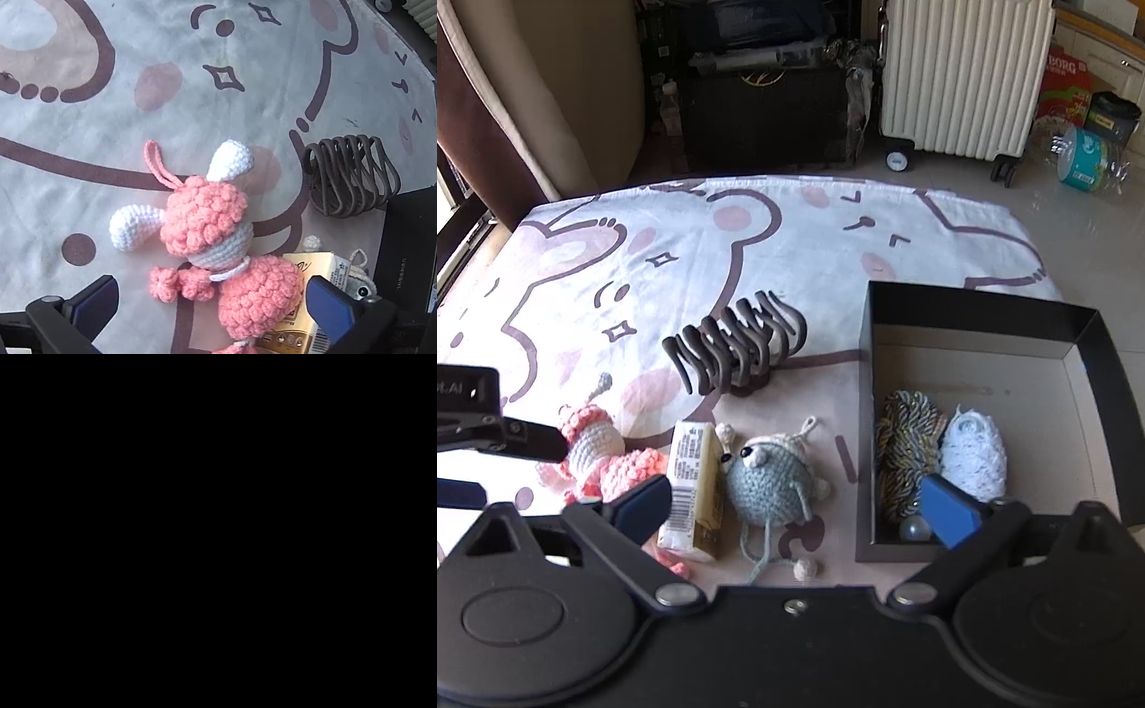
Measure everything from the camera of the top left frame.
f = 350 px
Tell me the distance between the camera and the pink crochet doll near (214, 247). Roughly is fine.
19cm
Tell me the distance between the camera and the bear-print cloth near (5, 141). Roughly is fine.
19cm
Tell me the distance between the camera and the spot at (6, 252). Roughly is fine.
18cm
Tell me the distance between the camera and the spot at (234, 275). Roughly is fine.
20cm
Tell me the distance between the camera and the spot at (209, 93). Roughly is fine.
27cm
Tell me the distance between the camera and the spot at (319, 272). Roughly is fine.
22cm
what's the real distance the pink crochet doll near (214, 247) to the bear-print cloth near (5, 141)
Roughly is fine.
15cm
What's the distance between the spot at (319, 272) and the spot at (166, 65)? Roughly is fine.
19cm
